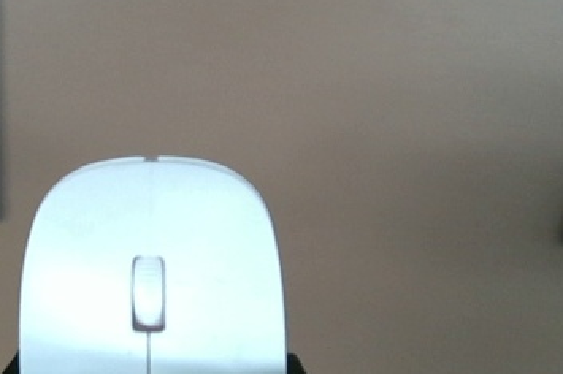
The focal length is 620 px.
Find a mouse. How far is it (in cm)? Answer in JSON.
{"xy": [154, 327], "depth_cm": 13.4}
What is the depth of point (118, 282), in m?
0.135
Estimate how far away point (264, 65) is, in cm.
46.5
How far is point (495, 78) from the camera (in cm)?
46.1
